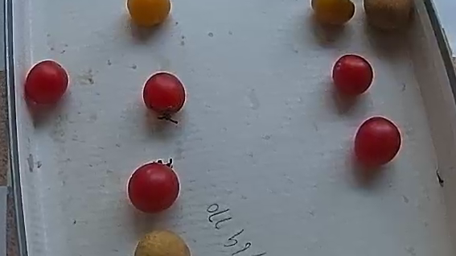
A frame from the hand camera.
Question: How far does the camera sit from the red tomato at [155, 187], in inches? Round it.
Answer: 9 in

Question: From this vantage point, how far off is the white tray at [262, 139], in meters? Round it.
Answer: 0.24 m

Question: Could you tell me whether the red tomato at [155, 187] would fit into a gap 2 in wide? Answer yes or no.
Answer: yes

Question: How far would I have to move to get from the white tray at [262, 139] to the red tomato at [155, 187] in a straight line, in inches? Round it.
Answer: 2 in

